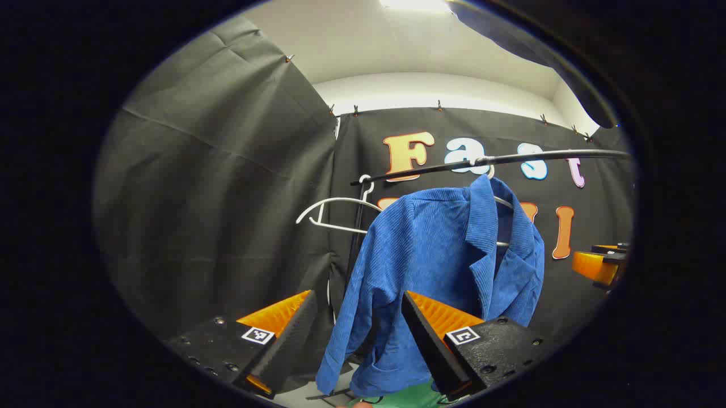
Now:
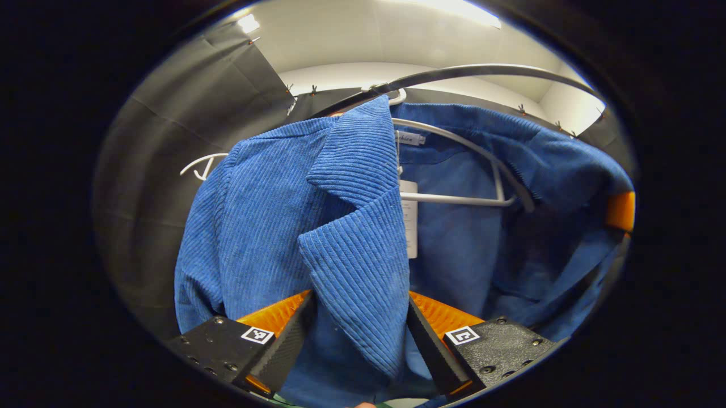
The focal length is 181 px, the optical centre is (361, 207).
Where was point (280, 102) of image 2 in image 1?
[327, 125]
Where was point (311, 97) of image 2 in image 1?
[355, 118]
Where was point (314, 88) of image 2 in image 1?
[356, 108]
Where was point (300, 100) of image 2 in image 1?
[345, 121]
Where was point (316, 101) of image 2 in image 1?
[362, 123]
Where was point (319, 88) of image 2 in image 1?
[359, 107]
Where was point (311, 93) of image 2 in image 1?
[353, 113]
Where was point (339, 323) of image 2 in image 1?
[497, 298]
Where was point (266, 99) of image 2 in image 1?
[316, 123]
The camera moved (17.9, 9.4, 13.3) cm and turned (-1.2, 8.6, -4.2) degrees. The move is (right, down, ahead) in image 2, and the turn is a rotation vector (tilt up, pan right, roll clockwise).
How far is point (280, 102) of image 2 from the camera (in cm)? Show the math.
Match in image 1: (327, 125)
Lens distortion: too large to triangulate
Depth by eye ≈ 89.0 cm
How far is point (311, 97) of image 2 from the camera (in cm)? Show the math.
Match in image 1: (355, 118)
Lens distortion: too large to triangulate
Depth by eye ≈ 100.9 cm
